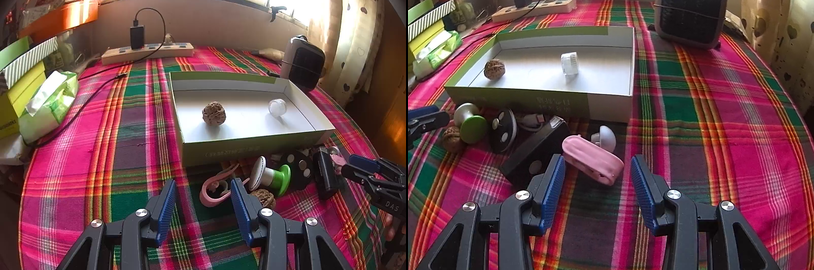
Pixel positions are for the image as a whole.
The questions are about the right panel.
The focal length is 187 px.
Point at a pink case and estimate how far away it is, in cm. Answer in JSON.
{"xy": [592, 159], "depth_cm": 13.0}
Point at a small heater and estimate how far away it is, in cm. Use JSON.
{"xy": [691, 8], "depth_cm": 22.3}
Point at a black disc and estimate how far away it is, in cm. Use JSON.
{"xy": [504, 132], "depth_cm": 15.7}
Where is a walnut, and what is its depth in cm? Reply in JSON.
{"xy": [494, 70], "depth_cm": 22.8}
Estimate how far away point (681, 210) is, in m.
0.064
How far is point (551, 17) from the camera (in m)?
0.412
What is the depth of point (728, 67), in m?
0.237
